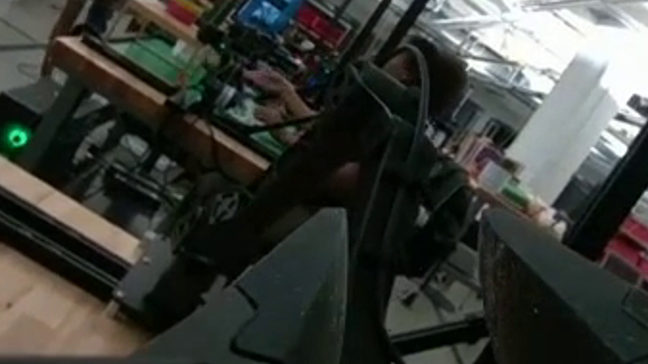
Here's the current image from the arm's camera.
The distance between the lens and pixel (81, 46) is 177 centimetres.
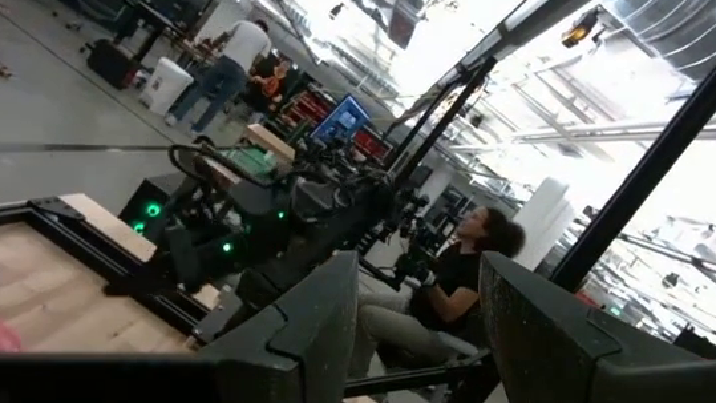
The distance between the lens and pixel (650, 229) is 439 centimetres.
